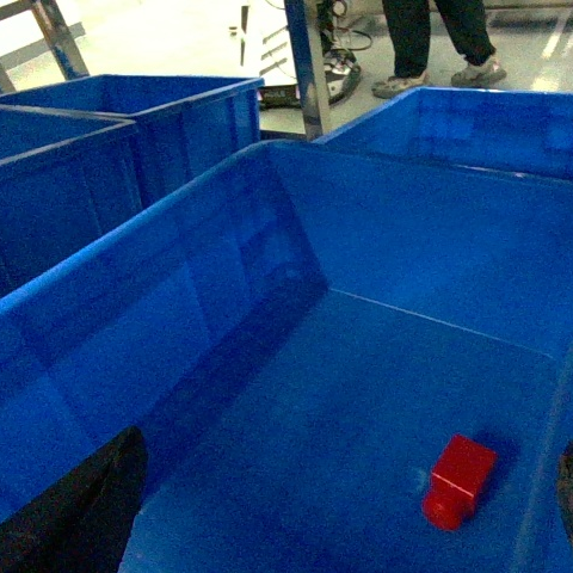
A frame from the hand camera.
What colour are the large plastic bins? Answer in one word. Blue
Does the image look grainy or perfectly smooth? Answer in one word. Grainy
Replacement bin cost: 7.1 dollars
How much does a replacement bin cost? A replacement bin costs 7.1 dollars.
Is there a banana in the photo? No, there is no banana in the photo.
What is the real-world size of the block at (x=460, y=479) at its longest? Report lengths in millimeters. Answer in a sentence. I make the block at (x=460, y=479) about 61 millimetres.
